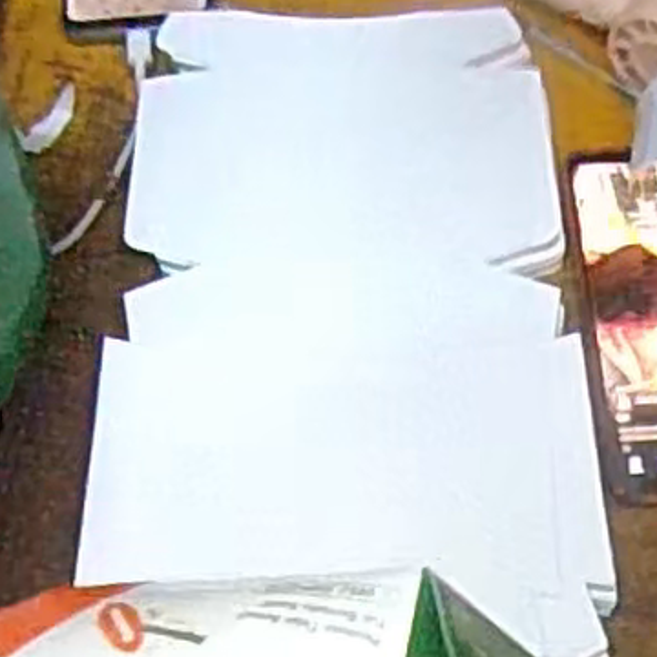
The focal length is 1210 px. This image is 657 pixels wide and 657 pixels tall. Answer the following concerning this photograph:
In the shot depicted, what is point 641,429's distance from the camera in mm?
487

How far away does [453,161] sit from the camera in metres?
0.551

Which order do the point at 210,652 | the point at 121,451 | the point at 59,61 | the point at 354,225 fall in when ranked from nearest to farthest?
1. the point at 210,652
2. the point at 121,451
3. the point at 354,225
4. the point at 59,61

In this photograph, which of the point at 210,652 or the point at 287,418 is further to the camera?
the point at 287,418

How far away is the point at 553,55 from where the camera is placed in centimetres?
58.0

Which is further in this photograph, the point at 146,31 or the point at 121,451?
the point at 146,31

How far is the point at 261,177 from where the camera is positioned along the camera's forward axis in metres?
0.549

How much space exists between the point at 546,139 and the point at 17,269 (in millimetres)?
241

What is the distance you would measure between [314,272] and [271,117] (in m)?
0.081

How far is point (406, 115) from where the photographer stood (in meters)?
0.562

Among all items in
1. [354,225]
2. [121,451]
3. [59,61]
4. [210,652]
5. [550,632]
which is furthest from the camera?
[59,61]

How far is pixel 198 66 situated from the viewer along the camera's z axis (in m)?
0.576

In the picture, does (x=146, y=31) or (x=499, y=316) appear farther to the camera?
(x=146, y=31)

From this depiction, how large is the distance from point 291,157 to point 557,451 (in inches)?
7.16

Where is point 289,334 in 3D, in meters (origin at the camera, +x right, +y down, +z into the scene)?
(-0.017, 0.003, 0.521)

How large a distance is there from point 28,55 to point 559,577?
0.358 m

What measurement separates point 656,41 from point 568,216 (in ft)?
0.291

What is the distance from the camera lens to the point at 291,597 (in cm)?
27.9

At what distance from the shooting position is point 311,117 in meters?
0.561

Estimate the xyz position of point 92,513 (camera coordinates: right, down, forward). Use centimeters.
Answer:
(-9.4, 7.4, 47.6)

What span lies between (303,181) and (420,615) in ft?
1.029

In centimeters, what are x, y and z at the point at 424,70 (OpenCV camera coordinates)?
(4.5, -12.1, 57.3)

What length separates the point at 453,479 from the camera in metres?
0.485
